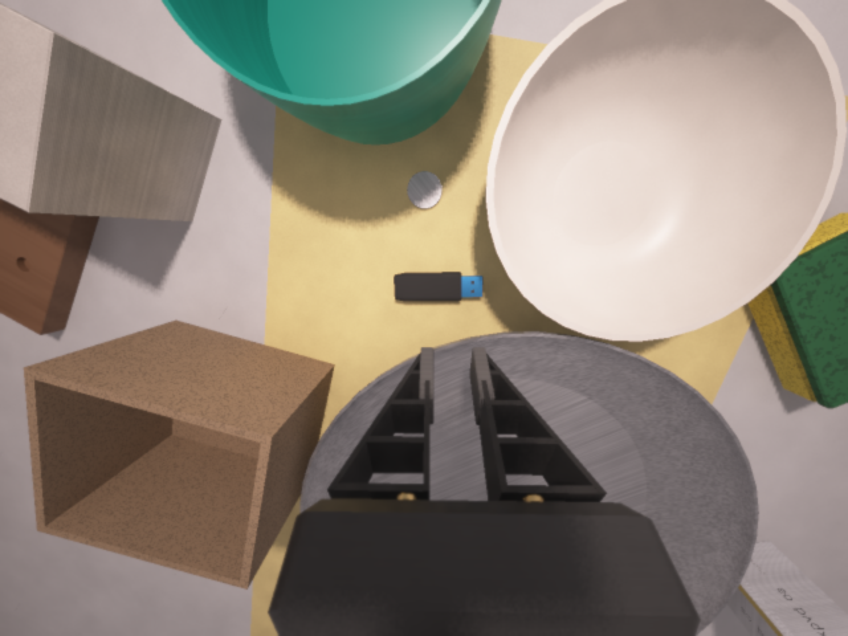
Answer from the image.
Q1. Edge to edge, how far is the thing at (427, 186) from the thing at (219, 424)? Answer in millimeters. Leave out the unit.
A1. 111

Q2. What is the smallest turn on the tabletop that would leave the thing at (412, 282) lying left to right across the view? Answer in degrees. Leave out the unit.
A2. 1

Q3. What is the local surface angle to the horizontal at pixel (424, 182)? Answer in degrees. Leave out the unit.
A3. 0

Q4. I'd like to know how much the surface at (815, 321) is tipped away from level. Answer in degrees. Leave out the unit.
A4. 0

